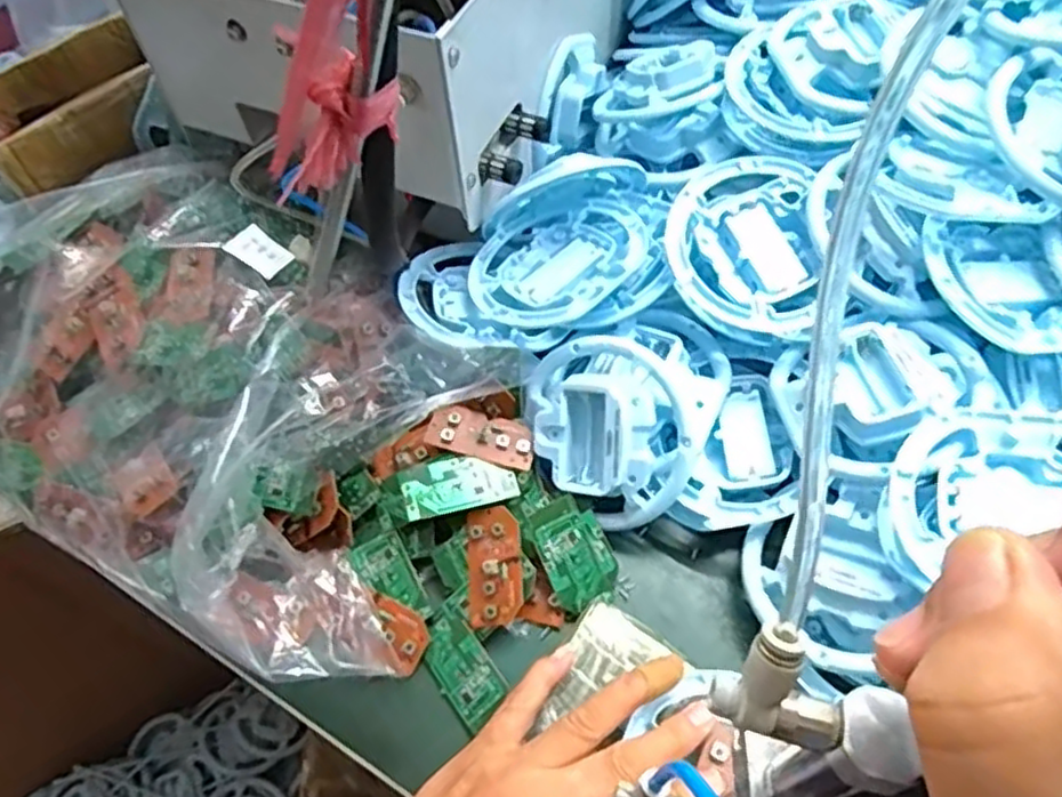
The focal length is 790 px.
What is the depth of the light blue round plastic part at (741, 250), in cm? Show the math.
Opposite edges: (746, 156), (747, 342)
True span ≈ 10.6 cm
Span in the image = sqrt((747 - 746)^2 + (342 - 156)^2) = 186 px
Distance from the camera = focal length * true span / span in the image = 790 * 10.6 / 186 = 45.0 cm
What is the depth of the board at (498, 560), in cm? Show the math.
Opposite edges: (491, 506), (496, 628)
True span ≈ 6.5 cm
Span in the image = sqrt((496 - 491)^2 + (628 - 506)^2) = 122 px
Distance from the camera = focal length * true span / span in the image = 790 * 6.5 / 122 = 42.1 cm
